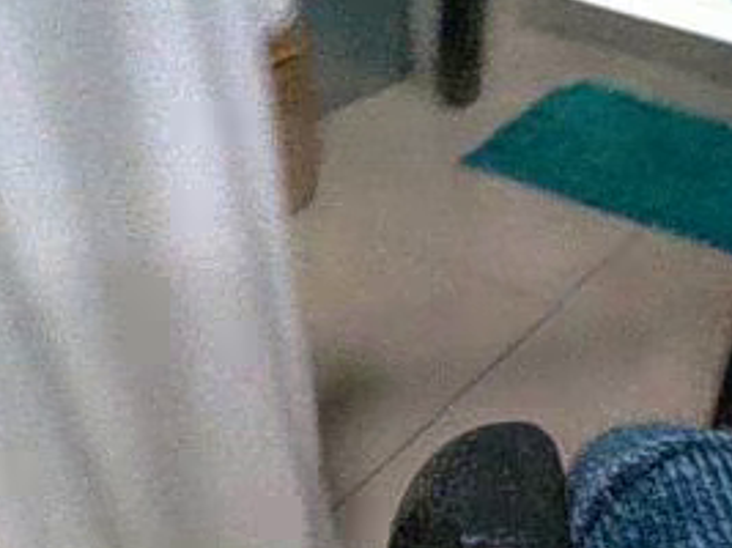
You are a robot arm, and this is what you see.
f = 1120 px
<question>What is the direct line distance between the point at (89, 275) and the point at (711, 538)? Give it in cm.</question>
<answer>41.6 cm</answer>
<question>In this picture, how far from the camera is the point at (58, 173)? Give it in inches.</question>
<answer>17.1 in</answer>
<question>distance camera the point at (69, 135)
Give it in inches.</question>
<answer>17.4 in</answer>
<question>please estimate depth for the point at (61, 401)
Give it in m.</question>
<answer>0.452 m</answer>
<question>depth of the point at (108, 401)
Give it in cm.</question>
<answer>48.1 cm</answer>
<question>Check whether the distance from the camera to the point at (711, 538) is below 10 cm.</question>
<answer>yes</answer>
